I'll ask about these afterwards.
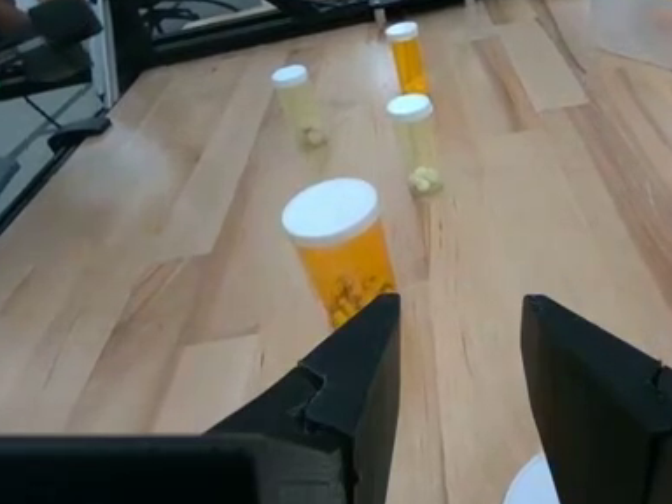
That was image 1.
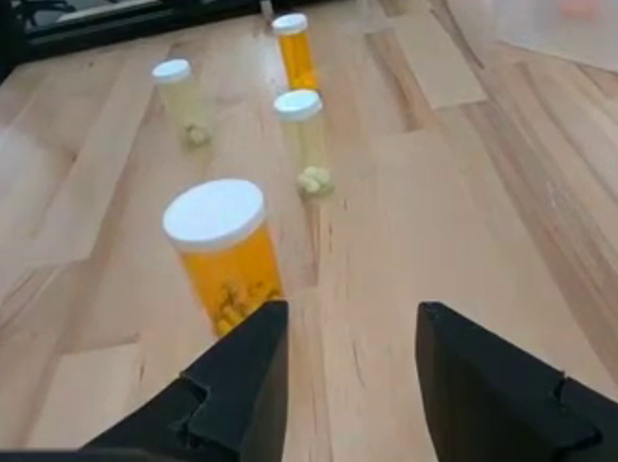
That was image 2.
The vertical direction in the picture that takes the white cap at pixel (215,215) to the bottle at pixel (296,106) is up.
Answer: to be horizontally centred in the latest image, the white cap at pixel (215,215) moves right.
